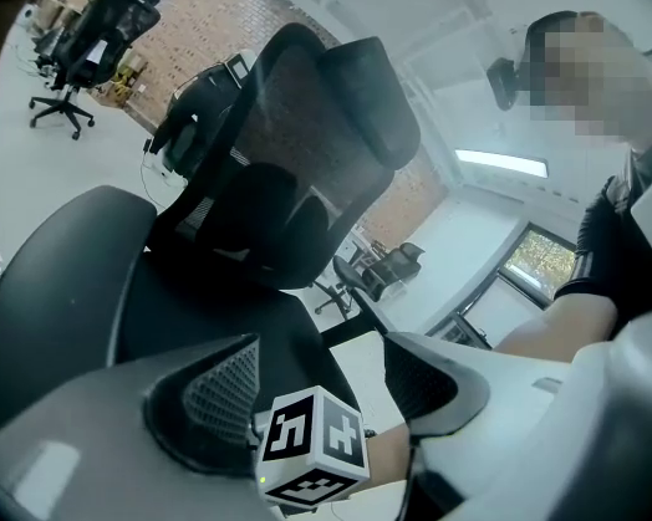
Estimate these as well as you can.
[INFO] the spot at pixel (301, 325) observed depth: 21.4 inches
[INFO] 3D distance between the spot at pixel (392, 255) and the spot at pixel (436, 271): 33.6 inches
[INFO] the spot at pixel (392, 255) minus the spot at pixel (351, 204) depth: 63.2 inches
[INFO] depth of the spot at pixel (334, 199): 19.5 inches
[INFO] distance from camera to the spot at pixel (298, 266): 21.9 inches
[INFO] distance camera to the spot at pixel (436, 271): 96.2 inches
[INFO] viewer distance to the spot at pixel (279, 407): 6.5 inches
